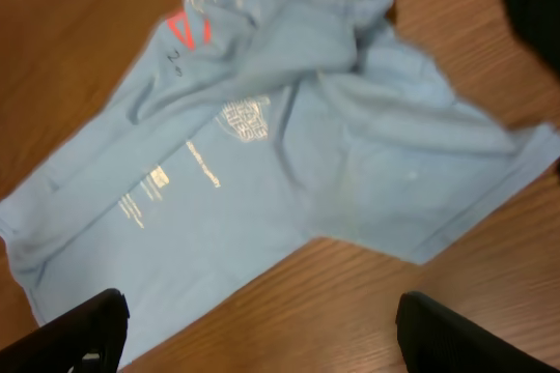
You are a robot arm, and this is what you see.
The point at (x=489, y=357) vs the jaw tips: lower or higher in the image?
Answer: Lower.
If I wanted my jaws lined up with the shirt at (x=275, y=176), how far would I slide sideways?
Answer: Right by 13 mm.
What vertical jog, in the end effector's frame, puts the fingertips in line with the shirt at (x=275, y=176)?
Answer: Down by 70 mm.
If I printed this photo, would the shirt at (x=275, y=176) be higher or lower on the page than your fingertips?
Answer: Higher.
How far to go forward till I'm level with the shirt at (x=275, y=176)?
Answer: Around 258 mm.
